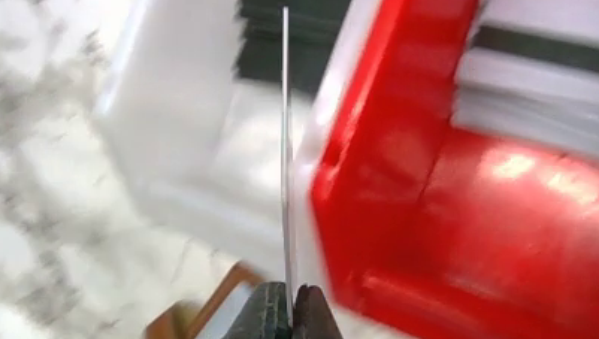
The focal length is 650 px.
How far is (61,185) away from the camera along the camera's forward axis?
41.4 centimetres

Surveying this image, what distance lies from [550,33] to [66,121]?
30.1 centimetres

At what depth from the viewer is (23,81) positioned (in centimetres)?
45.4

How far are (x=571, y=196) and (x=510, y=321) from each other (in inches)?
2.48

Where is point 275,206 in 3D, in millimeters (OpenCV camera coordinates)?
(-12, 19, 325)

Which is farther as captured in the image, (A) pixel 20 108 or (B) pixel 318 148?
(A) pixel 20 108

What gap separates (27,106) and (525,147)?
1.085 ft

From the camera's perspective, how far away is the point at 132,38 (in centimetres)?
29.1

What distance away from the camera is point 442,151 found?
0.285 meters

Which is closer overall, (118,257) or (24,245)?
(118,257)

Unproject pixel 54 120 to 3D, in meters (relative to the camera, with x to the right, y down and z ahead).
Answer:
(-0.159, -0.031, 0.429)

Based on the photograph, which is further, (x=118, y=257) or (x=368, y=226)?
(x=118, y=257)

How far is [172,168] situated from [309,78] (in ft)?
0.271

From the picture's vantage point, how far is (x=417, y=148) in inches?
10.45

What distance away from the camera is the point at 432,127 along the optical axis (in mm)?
269

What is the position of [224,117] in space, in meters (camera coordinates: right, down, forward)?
(-0.040, -0.027, 0.352)

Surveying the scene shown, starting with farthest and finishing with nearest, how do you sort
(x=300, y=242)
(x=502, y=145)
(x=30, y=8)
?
(x=30, y=8) → (x=502, y=145) → (x=300, y=242)

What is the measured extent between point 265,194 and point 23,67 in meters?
0.229

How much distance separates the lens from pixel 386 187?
252 mm

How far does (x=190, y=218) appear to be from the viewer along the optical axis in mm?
306

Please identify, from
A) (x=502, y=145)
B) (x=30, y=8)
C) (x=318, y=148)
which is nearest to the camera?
(x=318, y=148)

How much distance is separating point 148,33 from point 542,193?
18.3cm

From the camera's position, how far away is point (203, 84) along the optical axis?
1.087 ft
